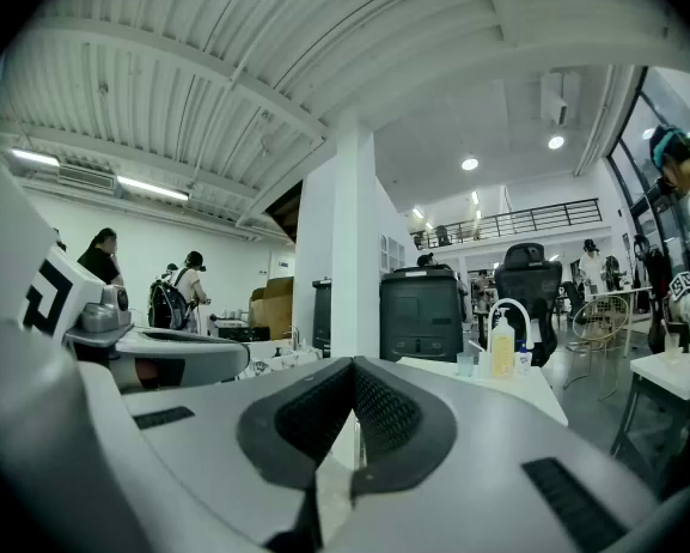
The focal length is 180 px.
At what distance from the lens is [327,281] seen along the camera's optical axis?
156.2 centimetres

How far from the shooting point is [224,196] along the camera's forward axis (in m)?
2.920

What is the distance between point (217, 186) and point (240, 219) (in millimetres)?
1046

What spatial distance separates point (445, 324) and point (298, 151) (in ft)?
7.528

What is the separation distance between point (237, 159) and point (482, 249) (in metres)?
6.798

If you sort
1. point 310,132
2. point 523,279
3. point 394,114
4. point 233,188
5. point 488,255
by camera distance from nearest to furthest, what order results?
point 523,279
point 394,114
point 310,132
point 233,188
point 488,255

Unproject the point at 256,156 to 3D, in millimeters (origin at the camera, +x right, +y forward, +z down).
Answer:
(-1206, 2015, -1584)

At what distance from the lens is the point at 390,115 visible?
1210 mm

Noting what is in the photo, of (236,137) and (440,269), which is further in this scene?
(236,137)

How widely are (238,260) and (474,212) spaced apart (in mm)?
7237

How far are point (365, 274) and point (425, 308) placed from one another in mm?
440

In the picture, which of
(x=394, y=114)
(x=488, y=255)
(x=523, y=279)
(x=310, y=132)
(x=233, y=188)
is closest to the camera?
(x=523, y=279)

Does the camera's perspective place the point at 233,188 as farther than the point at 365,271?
Yes

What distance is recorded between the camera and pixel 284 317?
1.913 m

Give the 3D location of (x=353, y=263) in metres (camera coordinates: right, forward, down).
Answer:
(0.049, 1.064, -0.074)

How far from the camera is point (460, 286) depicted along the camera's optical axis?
1.092 meters

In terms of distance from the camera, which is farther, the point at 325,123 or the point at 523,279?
the point at 325,123

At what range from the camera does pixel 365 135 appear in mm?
1280

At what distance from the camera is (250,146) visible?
184.2 cm

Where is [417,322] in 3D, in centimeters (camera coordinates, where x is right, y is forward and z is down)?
(46.1, 108.2, 29.8)

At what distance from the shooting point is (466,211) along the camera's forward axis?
5173 mm

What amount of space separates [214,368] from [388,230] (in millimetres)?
3168

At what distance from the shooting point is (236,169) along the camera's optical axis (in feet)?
7.332
